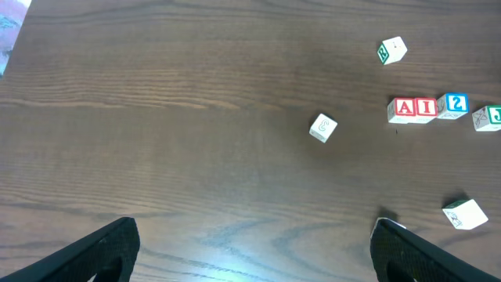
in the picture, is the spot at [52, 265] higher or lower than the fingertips Lower.
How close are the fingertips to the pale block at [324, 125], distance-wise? Roughly 13 inches.
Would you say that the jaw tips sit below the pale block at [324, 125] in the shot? Yes.
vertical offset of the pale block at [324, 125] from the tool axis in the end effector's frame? 3 inches down.
